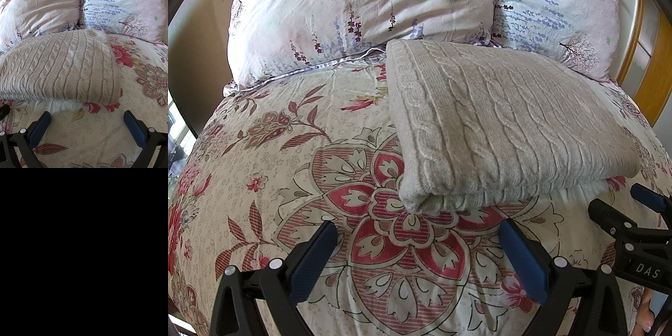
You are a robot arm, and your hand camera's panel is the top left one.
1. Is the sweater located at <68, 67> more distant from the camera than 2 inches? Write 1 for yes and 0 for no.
1
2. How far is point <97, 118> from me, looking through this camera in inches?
4.1
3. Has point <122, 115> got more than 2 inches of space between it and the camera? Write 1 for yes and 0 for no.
1
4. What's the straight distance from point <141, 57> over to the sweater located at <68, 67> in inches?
8.2
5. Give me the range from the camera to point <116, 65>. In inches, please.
4.5
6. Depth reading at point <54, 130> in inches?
3.7
